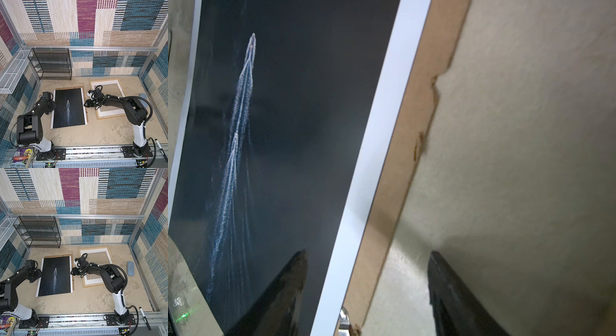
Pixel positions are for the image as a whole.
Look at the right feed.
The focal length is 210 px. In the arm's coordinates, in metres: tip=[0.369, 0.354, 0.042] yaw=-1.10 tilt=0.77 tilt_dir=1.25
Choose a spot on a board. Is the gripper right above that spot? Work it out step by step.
Board: pixel (408, 117)
Spot straight below the gripper: (388, 248)
Offset right in the image ≈ 0.014 m
Offset up in the image ≈ 0.065 m
Image right, in the arm's axes = (cos(yaw), sin(yaw)) = (cos(-1.10), sin(-1.10)) = (0.454, -0.891)
Image up, in the arm's axes = (-sin(yaw), cos(yaw)) = (0.891, 0.454)
Move = offset right × image right + offset up × image up = 0.014 × (0.454, -0.891) + 0.065 × (0.891, 0.454) = (0.064, 0.017) m
Target = tip + move = (0.369, 0.354) + (0.064, 0.017) = (0.433, 0.371) m
Distance to move = √(0.064² + 0.017²) = 0.066 m
Lined up (within 0.02 m)? 0.066 ≥ 0.02, so no
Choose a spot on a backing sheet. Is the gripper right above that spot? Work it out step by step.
Backing sheet: pixel (408, 143)
Spot straight below the gripper: (388, 248)
Offset right in the image ≈ 0.013 m
Offset up in the image ≈ 0.053 m
Image right, in the arm's axes = (cos(yaw), sin(yaw)) = (cos(-1.10), sin(-1.10)) = (0.454, -0.891)
Image up, in the arm's axes = (-sin(yaw), cos(yaw)) = (0.891, 0.454)
Move = offset right × image right + offset up × image up = 0.013 × (0.454, -0.891) + 0.053 × (0.891, 0.454) = (0.053, 0.012) m
Target = tip + move = (0.369, 0.354) + (0.053, 0.012) = (0.422, 0.366) m
Distance to move = √(0.053² + 0.012²) = 0.054 m
Lined up (within 0.02 m)? 0.054 ≥ 0.02, so no
